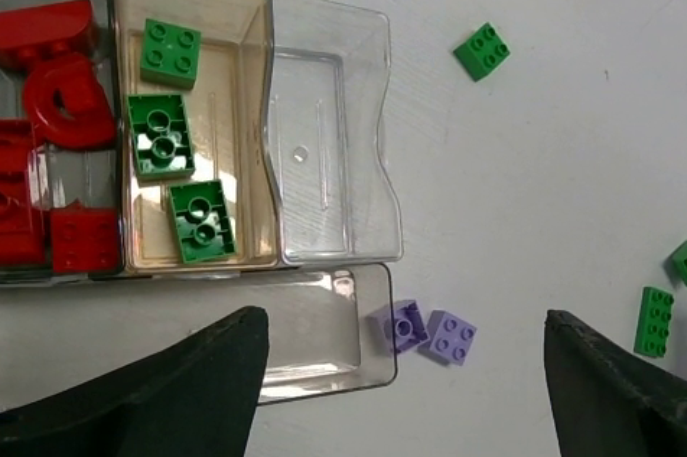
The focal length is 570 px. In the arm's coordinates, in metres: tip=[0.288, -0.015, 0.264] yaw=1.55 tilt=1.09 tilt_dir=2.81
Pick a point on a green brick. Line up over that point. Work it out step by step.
Green brick: pixel (198, 202)
Spot straight below the gripper: (224, 325)
Error right in the picture ≈ -0.023 m
Error up in the picture ≈ 0.075 m
Picture right, in the arm's axes = (cos(yaw), sin(yaw)) = (cos(1.55), sin(1.55)) = (0.021, 1.000)
Picture up, in the arm's axes = (-sin(yaw), cos(yaw)) = (-1.000, 0.021)
Move = error right × picture right + error up × picture up = -0.023 × (0.021, 1.000) + 0.075 × (-1.000, 0.021) = (-0.075, -0.021) m
Target = tip + move = (0.288, -0.015) + (-0.075, -0.021) = (0.213, -0.036) m
Distance to move = √((-0.075)² + (-0.021)²) = 0.078 m
Already lined up (within 0.02 m)? 0.078 ≥ 0.02, so no
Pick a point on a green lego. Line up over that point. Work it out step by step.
Green lego: pixel (169, 58)
Spot straight below the gripper: (224, 325)
Error right in the picture ≈ -0.044 m
Error up in the picture ≈ 0.160 m
Picture right, in the arm's axes = (cos(yaw), sin(yaw)) = (cos(1.55), sin(1.55)) = (0.021, 1.000)
Picture up, in the arm's axes = (-sin(yaw), cos(yaw)) = (-1.000, 0.021)
Move = error right × picture right + error up × picture up = -0.044 × (0.021, 1.000) + 0.160 × (-1.000, 0.021) = (-0.161, -0.041) m
Target = tip + move = (0.288, -0.015) + (-0.161, -0.041) = (0.127, -0.056) m
Distance to move = √((-0.161)² + (-0.041)²) = 0.166 m
Already lined up (within 0.02 m)? 0.166 ≥ 0.02, so no
